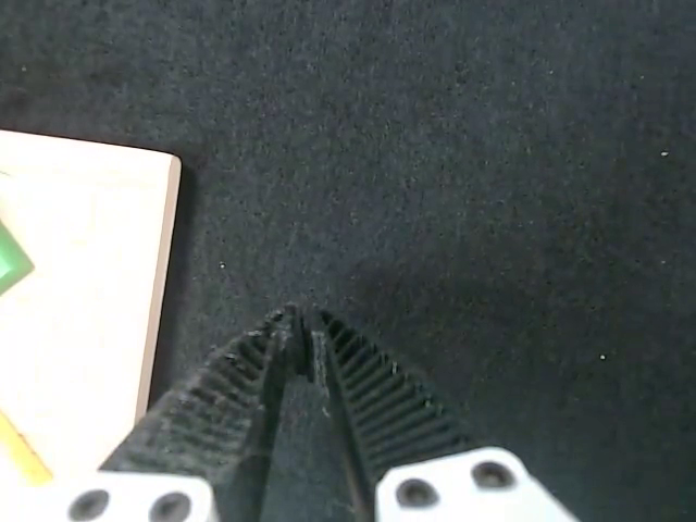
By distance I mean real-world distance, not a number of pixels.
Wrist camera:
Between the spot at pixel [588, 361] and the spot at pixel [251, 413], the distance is 10.5 centimeters.
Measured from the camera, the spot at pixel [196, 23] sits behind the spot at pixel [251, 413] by 5.6 centimeters.
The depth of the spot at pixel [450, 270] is 14.7 centimeters.
